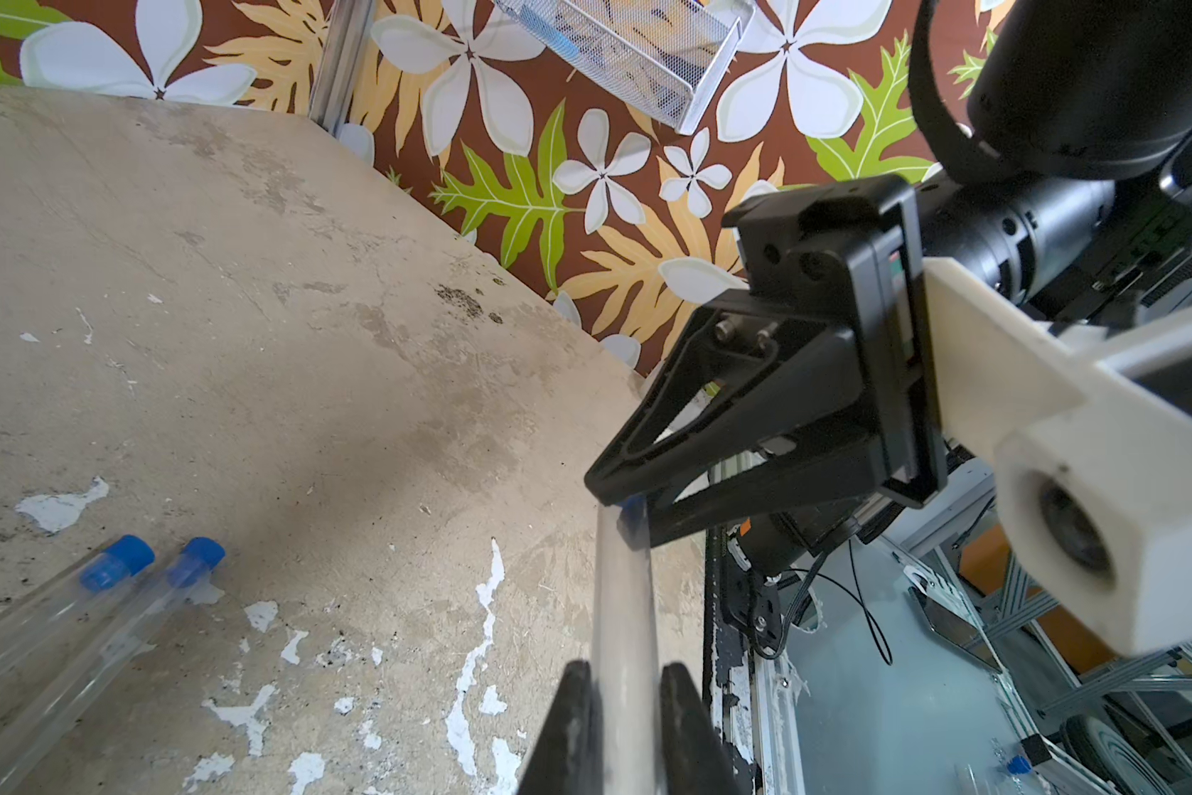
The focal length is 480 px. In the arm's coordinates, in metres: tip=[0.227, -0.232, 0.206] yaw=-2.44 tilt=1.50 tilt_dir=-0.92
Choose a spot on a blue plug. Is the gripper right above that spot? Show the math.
Blue plug: pixel (119, 561)
Spot straight below the gripper: (625, 692)
Error right in the image ≈ -0.153 m
Error up in the image ≈ 0.095 m
Image right, in the arm's axes = (cos(yaw), sin(yaw)) = (cos(-2.44), sin(-2.44)) = (-0.764, -0.645)
Image up, in the arm's axes = (-sin(yaw), cos(yaw)) = (0.645, -0.764)
Move = error right × image right + error up × image up = -0.153 × (-0.764, -0.645) + 0.095 × (0.645, -0.764) = (0.178, 0.026) m
Goal = tip + move = (0.227, -0.232) + (0.178, 0.026) = (0.405, -0.206) m
Distance to move = √(0.178² + 0.026²) = 0.180 m
Lined up (within 0.02 m)? 0.180 ≥ 0.02, so no
